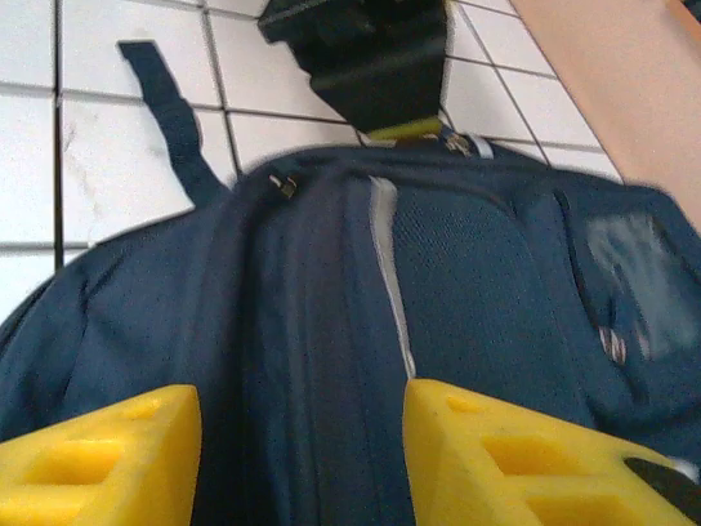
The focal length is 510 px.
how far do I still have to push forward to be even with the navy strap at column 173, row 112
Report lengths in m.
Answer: Around 0.239 metres forward.
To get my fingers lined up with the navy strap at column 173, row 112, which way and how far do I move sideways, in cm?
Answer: Looks like 7.3 centimetres to the left.
